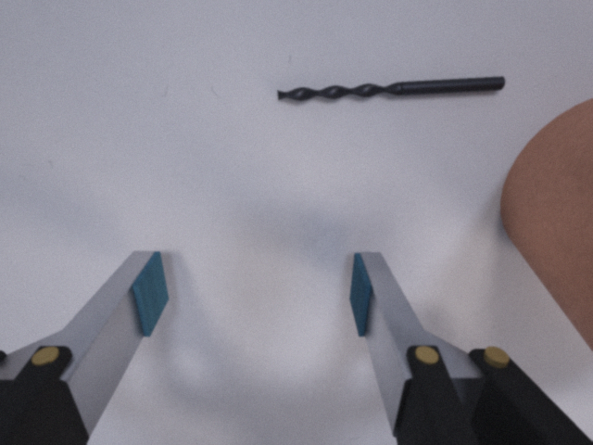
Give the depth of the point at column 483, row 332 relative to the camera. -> 14.1cm.
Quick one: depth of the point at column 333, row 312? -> 13.8cm.
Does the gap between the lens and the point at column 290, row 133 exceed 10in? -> No.
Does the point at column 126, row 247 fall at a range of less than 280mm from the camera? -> Yes.
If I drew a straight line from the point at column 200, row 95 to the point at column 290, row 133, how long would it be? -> 2.9cm.
